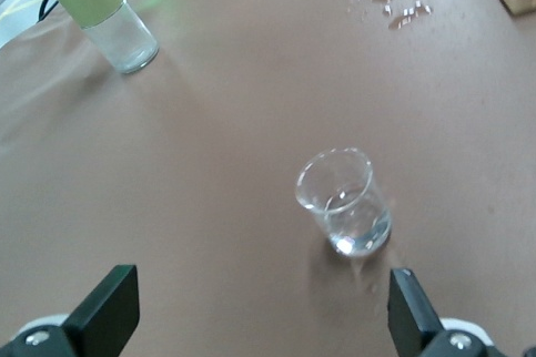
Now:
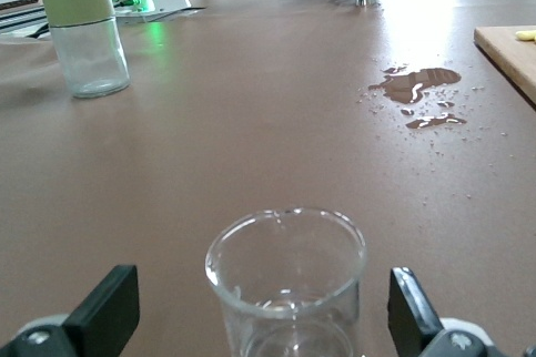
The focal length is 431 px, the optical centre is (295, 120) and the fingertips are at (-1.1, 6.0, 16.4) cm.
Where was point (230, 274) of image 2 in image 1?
[309, 196]
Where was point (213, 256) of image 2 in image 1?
[300, 192]
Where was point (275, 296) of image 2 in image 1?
[334, 196]
